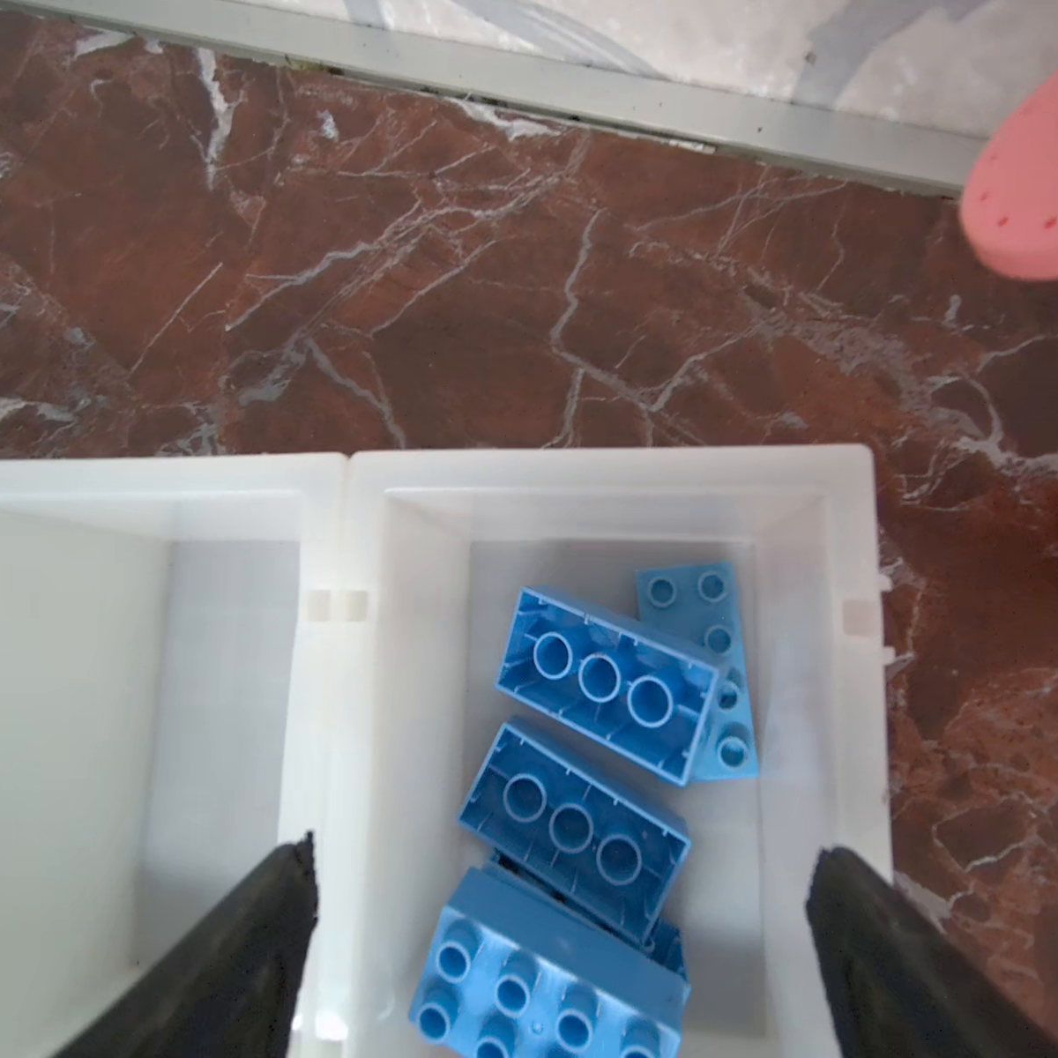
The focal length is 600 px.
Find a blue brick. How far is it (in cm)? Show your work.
Position in the image: (562, 821)
Edges: (479, 770), (669, 888)
Size in the image = √((669 − 479)² + (888 − 770)²) = 224 px
True size ≈ 6.3 cm
Distance = focal length × true size / size in the image = 600 × 6.3 / 224 = 16.9 cm
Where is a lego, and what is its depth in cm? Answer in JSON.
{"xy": [685, 597], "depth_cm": 19.3}
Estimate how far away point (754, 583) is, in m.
0.20
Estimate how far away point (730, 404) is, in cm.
21.3
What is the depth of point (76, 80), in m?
0.28
